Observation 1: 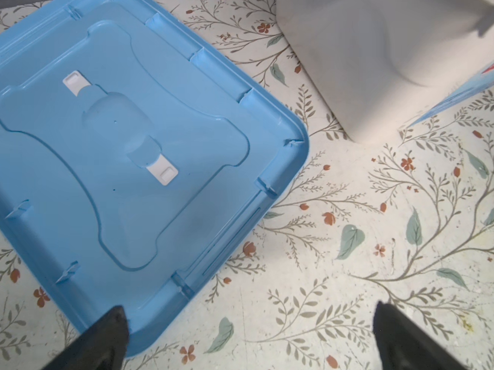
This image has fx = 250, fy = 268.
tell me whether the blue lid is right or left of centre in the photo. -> left
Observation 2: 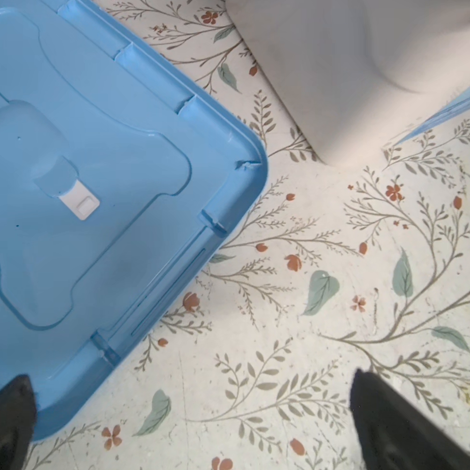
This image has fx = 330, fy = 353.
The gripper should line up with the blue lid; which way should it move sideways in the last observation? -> left
